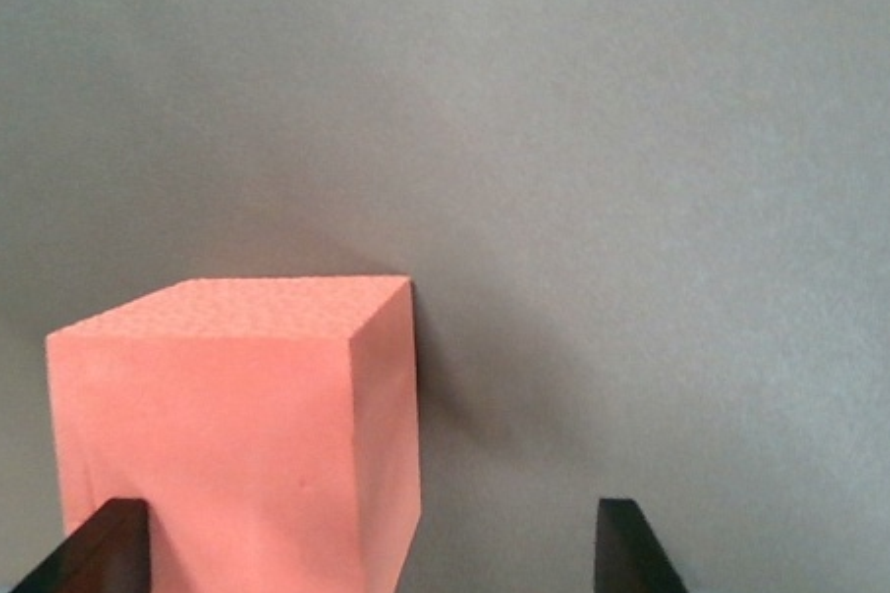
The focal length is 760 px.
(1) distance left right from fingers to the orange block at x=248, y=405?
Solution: 2.2 cm to the left.
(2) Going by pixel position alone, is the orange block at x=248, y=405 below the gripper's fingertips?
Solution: No.
